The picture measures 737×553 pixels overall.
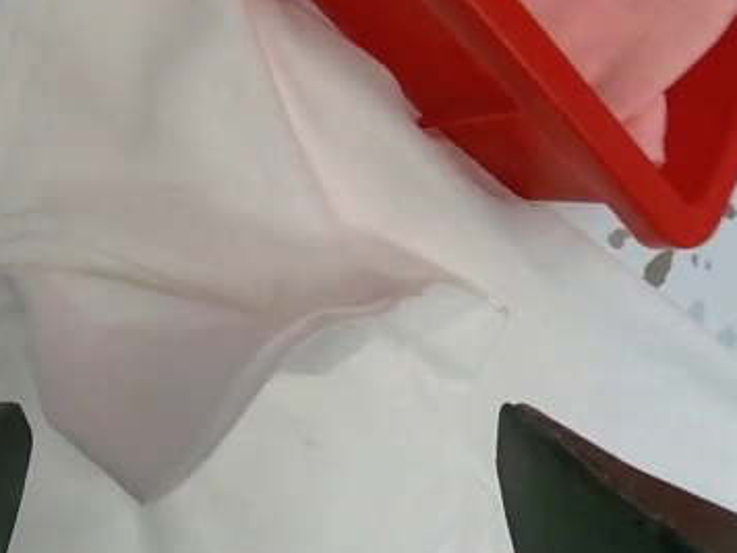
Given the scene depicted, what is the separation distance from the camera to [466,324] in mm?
306

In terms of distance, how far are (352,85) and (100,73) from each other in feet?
0.262

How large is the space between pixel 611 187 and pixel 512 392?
11.2 cm

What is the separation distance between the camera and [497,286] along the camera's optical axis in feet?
1.030

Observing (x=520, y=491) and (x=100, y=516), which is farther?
(x=100, y=516)

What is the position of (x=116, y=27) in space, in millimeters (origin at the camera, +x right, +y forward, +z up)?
(-71, 222, 70)

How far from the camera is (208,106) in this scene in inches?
9.38

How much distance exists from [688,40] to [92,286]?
0.198m

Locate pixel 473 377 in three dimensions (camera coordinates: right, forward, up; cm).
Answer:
(3.9, 31.0, -3.8)

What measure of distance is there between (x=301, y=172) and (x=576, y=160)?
84mm

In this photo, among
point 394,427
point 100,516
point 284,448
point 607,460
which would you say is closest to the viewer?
point 607,460

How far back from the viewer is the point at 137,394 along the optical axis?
6.68 inches

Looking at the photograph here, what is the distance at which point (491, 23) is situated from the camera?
20.1 cm

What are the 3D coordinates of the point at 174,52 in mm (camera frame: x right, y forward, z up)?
(-56, 232, 65)

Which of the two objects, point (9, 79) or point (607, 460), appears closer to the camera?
point (607, 460)

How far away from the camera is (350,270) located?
27.3 centimetres

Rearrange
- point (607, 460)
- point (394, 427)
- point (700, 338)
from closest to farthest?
1. point (607, 460)
2. point (394, 427)
3. point (700, 338)

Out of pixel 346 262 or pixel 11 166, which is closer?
pixel 11 166

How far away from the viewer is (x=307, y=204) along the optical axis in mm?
260

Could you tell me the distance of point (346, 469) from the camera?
0.907 feet

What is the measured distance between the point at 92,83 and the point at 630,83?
0.543ft

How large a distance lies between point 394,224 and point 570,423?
0.416 ft

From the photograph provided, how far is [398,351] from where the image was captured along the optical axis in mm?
288
